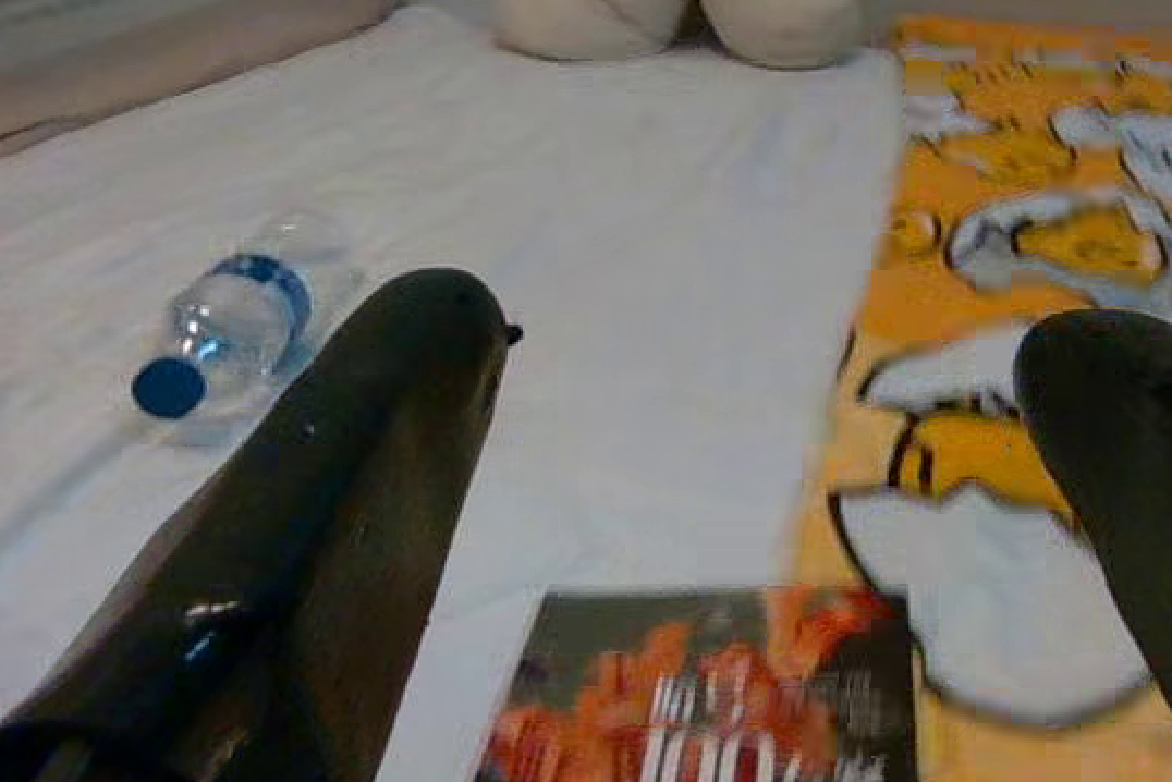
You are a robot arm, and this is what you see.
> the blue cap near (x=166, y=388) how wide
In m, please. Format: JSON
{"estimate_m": 0.029}
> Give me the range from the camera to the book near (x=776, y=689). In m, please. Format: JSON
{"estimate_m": 0.295}
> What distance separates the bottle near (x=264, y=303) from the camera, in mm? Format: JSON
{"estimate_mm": 475}
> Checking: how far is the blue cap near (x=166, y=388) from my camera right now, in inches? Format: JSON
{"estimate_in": 16.5}
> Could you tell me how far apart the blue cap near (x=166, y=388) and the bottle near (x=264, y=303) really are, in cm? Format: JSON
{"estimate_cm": 7.0}
